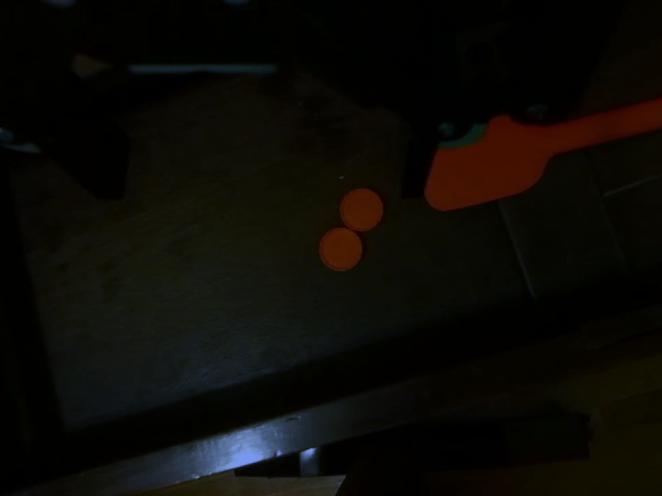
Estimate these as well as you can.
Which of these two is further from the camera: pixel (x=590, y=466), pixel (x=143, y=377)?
pixel (x=143, y=377)
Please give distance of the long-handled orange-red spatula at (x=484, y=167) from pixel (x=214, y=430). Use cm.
24.6
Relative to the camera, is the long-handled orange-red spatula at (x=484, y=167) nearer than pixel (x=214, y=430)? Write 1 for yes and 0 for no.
0
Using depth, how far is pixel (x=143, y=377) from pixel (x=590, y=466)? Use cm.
32.8
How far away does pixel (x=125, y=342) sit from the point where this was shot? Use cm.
40.0
